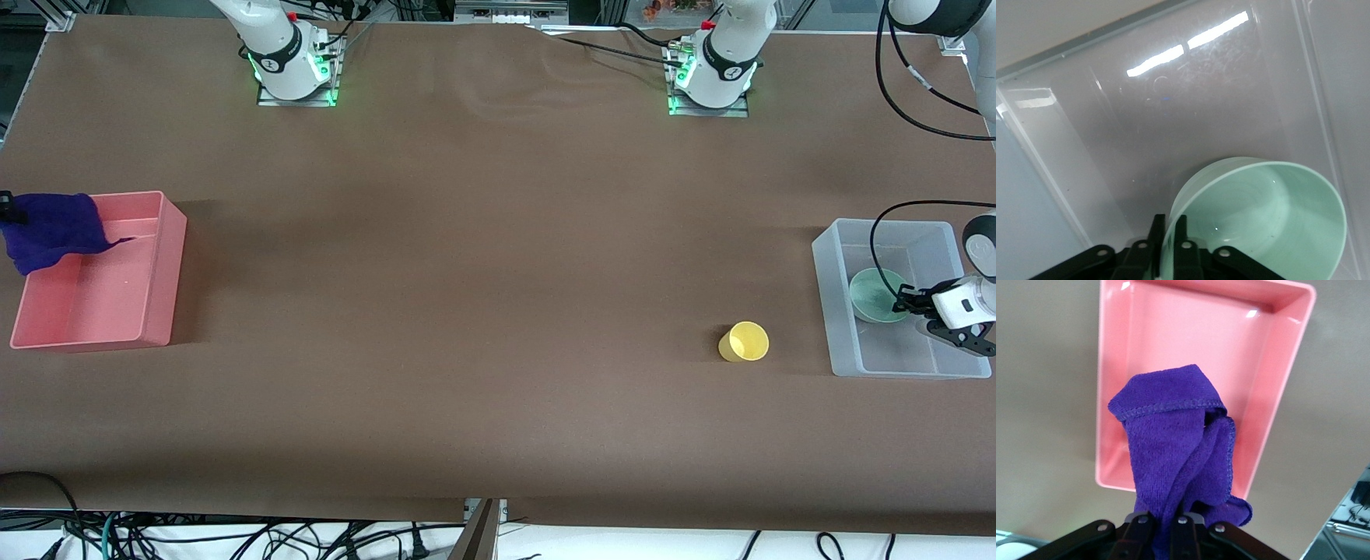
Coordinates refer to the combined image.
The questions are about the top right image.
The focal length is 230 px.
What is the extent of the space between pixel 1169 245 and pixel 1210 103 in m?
0.10

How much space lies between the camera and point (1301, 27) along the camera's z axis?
0.15m

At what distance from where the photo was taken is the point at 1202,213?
0.564ft

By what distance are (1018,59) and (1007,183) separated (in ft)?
0.28

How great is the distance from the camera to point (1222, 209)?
0.17 metres

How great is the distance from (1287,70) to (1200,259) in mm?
134

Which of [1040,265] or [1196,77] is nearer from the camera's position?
[1196,77]

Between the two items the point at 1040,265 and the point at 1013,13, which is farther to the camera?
the point at 1040,265

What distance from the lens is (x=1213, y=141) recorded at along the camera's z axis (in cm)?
16.6

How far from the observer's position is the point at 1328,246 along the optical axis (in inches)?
5.64

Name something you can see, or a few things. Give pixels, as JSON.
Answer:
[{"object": "clear bin", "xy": [1171, 116]}]

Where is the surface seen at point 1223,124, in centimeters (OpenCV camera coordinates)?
(2.8, -1.3, 16.4)

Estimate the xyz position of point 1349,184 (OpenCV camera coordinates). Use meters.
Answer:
(0.134, 0.034, 0.182)

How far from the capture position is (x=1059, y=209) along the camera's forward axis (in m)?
0.17

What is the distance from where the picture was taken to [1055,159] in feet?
0.53

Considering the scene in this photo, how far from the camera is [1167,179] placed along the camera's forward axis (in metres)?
0.17

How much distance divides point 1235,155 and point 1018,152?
0.504ft

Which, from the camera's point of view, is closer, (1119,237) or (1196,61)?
(1196,61)
